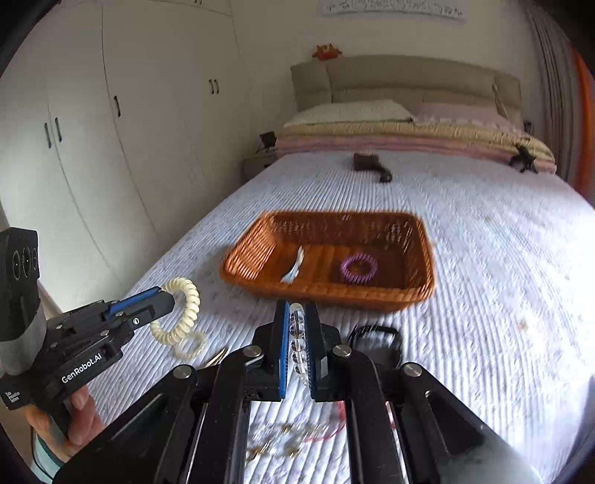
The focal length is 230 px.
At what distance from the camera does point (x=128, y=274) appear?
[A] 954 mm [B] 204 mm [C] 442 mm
[A]

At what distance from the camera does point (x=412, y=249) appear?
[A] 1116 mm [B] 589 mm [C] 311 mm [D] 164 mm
[C]

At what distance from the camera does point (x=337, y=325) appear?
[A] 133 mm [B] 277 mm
[B]

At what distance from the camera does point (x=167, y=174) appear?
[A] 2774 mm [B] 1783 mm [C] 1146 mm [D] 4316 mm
[C]

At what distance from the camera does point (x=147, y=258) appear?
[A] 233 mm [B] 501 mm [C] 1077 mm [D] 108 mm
[C]

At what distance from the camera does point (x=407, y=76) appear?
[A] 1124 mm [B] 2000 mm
[A]

